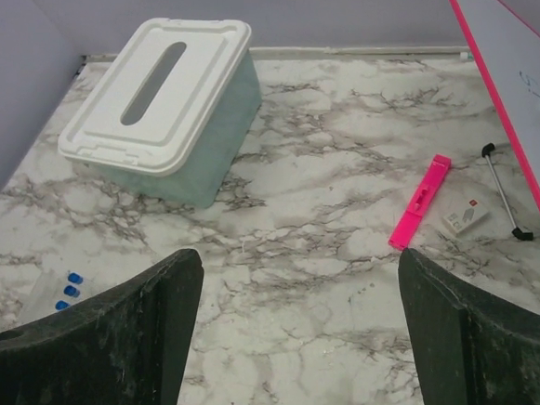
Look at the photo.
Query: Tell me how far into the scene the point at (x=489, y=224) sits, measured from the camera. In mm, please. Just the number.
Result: 515
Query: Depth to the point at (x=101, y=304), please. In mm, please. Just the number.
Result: 97
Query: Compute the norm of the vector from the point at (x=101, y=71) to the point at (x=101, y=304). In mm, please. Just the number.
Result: 976
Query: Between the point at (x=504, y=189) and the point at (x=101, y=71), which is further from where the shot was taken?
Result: point at (x=101, y=71)
